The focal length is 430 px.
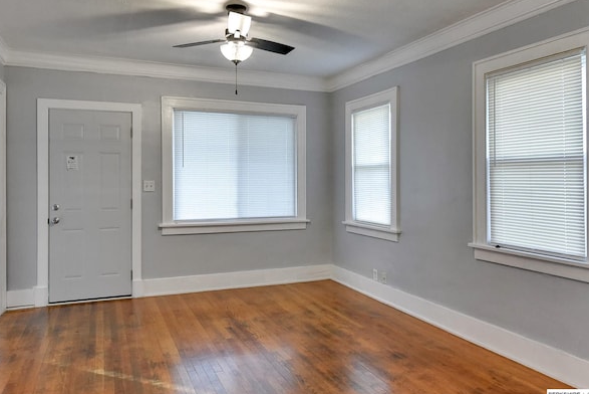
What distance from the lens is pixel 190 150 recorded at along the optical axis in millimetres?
4951

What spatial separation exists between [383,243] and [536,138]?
1997 millimetres

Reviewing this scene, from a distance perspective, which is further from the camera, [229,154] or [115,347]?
[229,154]

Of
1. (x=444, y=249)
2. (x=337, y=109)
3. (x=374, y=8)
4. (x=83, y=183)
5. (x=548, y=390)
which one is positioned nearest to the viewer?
(x=548, y=390)

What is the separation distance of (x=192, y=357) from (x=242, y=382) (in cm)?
57

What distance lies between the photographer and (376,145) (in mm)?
4672

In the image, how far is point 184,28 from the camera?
11.8 feet

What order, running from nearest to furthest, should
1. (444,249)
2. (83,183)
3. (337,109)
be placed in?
(444,249)
(83,183)
(337,109)

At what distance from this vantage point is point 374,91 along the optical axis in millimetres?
4652

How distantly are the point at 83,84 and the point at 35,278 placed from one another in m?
2.04

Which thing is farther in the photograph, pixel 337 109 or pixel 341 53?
pixel 337 109

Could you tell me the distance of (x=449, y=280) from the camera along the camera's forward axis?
12.1ft

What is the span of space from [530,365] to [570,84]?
6.12 feet

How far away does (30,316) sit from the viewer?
4096mm

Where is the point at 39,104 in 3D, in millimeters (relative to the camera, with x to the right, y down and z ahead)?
(-2553, -930, 4358)

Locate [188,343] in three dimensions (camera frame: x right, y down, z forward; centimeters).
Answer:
(-83, 115, 342)

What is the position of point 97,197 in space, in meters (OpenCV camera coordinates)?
(-2.07, 0.00, 4.58)

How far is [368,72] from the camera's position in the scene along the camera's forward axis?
471 centimetres

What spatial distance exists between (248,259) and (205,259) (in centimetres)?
52

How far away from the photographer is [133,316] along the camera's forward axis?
4.09 metres

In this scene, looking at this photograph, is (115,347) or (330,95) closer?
(115,347)

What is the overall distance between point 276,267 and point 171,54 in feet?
8.89

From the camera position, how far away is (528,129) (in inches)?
118
